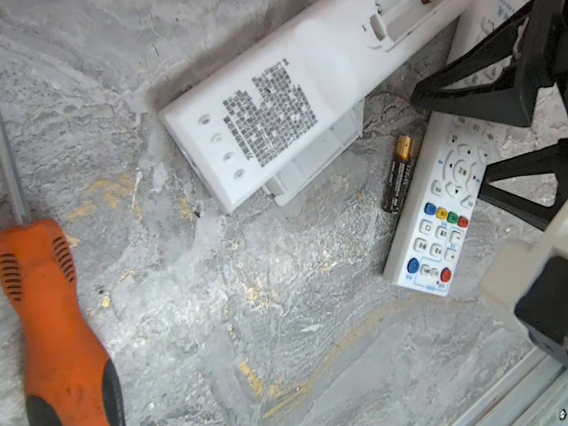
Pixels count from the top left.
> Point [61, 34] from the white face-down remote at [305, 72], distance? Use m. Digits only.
0.097
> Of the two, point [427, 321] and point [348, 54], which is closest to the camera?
point [348, 54]
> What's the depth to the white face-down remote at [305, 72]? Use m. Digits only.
0.226
